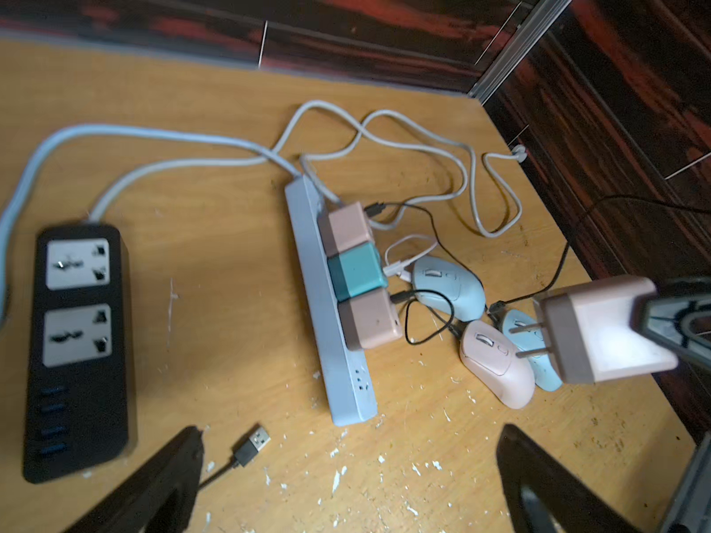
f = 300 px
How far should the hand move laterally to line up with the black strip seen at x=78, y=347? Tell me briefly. About 6.7 inches left.
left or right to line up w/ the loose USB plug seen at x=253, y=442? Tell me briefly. Easy: left.
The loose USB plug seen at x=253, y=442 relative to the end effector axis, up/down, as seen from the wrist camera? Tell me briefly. Jog 5.1 inches down.
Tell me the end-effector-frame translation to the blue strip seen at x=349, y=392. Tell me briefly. You'd move 0.2 inches right, 4.0 inches down and 4.3 inches forward.
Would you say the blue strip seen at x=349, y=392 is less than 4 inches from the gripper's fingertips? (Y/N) N
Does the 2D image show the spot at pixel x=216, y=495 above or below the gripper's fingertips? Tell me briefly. The spot at pixel x=216, y=495 appears below the gripper's fingertips in the 2D image.
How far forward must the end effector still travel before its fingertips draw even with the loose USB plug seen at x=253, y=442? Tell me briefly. Around 3.5 inches to go.
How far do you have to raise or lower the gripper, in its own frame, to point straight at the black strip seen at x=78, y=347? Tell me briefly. It's 1.6 inches down in the gripper's frame.
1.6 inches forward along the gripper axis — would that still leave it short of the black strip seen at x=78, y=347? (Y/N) Y
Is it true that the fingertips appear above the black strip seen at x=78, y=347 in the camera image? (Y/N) N.
